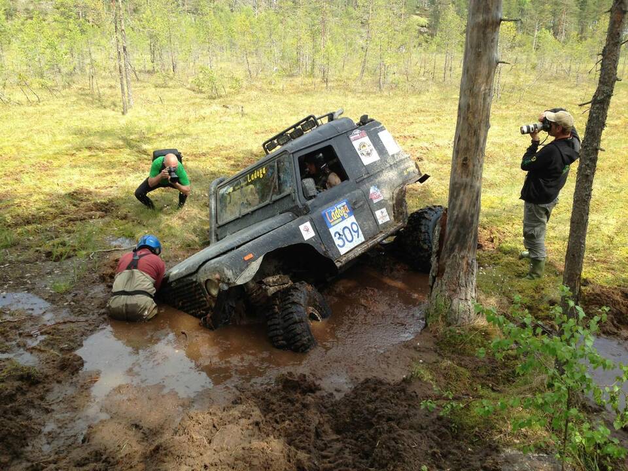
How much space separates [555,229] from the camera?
26.5 ft

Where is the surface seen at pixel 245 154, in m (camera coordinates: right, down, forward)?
(-2.24, -2.65, 15.39)

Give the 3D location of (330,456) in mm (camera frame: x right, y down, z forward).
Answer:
(116, 1530, 3252)

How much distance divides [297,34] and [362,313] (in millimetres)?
42940

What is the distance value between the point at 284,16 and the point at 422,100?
1204 inches

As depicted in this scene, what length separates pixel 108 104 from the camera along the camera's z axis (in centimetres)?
2567

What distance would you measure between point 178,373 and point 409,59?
135ft

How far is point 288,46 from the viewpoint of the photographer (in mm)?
43281

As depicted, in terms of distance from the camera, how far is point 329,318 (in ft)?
19.1

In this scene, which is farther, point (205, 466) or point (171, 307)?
point (171, 307)

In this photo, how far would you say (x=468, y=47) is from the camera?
469 cm

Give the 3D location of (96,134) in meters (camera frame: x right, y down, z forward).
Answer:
(-8.10, -3.77, 17.48)

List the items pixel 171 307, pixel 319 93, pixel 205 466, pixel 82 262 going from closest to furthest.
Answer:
pixel 205 466, pixel 171 307, pixel 82 262, pixel 319 93

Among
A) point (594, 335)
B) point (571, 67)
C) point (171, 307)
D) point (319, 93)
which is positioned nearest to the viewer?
point (594, 335)

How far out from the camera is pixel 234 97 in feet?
96.9

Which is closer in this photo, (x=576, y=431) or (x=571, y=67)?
(x=576, y=431)

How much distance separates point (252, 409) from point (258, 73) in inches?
1645

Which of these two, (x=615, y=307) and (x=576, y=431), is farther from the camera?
(x=615, y=307)

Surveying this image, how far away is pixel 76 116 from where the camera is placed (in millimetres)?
21000

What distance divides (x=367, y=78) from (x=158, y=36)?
18336 mm

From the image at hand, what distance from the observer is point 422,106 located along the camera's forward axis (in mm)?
26750

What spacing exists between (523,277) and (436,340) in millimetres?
2254

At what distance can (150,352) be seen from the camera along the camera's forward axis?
5.25m
